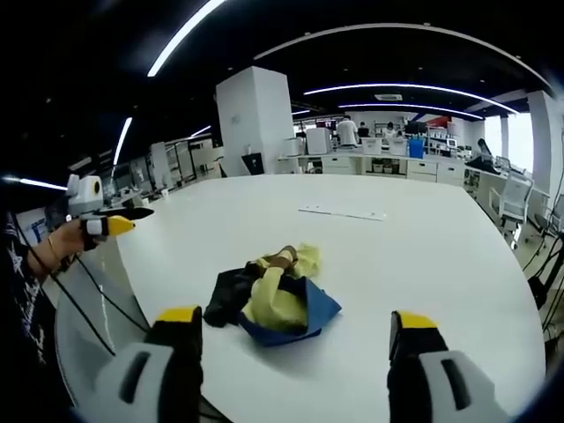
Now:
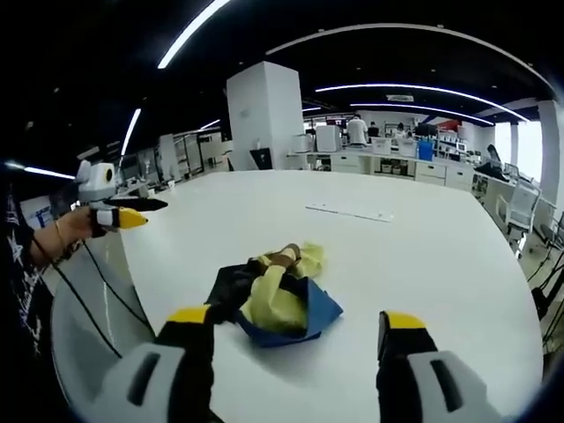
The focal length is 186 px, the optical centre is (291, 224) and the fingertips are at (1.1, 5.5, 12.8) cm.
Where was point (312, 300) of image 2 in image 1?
[311, 298]
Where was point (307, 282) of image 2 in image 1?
[305, 282]
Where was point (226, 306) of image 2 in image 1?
[227, 309]
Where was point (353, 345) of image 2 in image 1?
[353, 340]
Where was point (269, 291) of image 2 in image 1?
[269, 292]
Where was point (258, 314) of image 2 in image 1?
[260, 314]
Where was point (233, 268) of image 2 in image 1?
[233, 272]
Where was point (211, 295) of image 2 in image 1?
[212, 300]
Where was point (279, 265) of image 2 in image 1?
[277, 267]
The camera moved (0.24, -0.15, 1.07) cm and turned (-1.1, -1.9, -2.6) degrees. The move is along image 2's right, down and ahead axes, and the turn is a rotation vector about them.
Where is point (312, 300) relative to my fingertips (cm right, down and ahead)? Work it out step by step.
Match in image 1: (311, 298)
Lens distortion: small
Corrected for the turn = (311, 298) rotated by (1.1, 1.9, 2.6) degrees = (314, 295)
Shift in y = 295 - 300 = -5 px, too small to triangulate
Depth: about 21.2 cm
Right of the camera: about 2.6 cm
Down from the camera: about 9.2 cm
From the fingertips = (right, down, depth) - fingertips = (2.6, 9.2, 21.2) - (1.1, 5.5, 12.8) = (1.5, 3.7, 8.4) cm
Between the fingers? no
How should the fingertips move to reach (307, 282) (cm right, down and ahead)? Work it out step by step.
Match in image 1: (305, 282)
Lens distortion: small
Corrected for the turn = (305, 282) rotated by (1.1, 1.9, 2.6) degrees = (309, 279)
Shift in y = 279 - 282 = -3 px, too small to triangulate
Depth: about 23.6 cm
Right of the camera: about 2.1 cm
Down from the camera: about 7.7 cm
From the fingertips = (right, down, depth) - fingertips = (2.1, 7.7, 23.6) - (1.1, 5.5, 12.8) = (1.0, 2.2, 10.8) cm
Between the fingers? no
